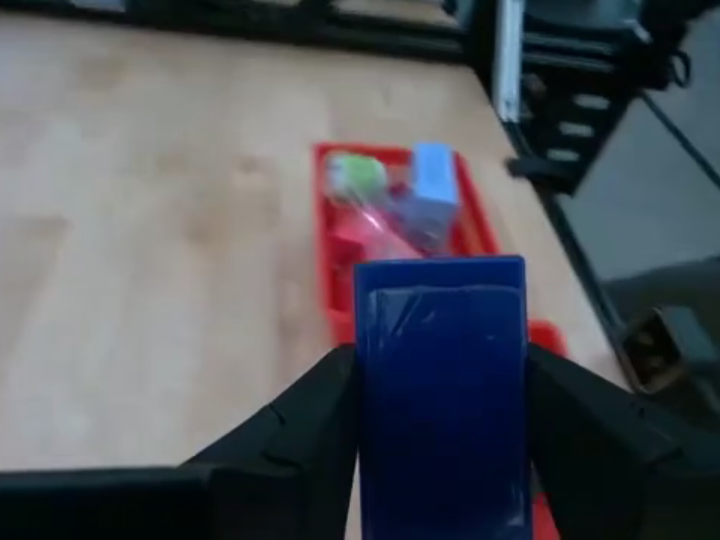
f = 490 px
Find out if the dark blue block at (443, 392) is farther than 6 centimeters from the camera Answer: yes
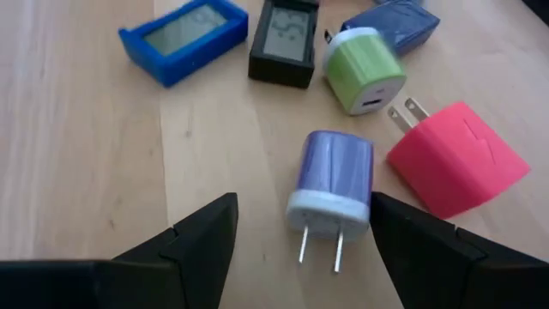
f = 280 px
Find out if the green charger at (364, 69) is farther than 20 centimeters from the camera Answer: no
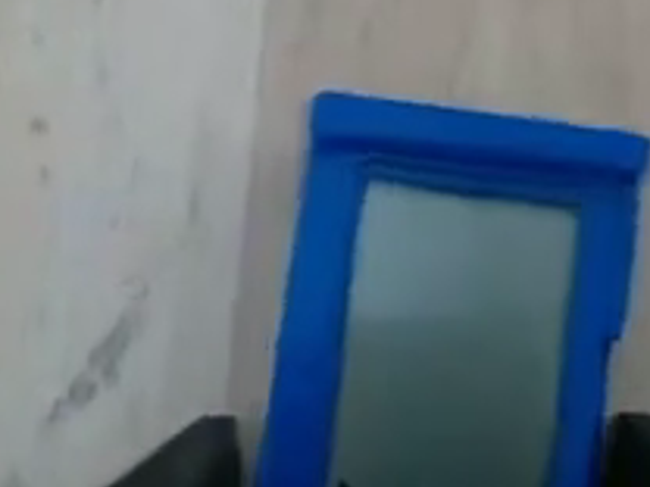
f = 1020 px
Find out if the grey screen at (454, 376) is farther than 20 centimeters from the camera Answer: no
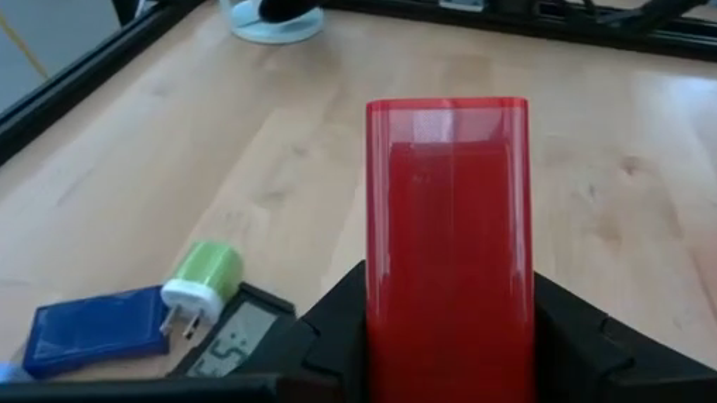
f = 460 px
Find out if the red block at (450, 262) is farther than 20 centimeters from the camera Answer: no
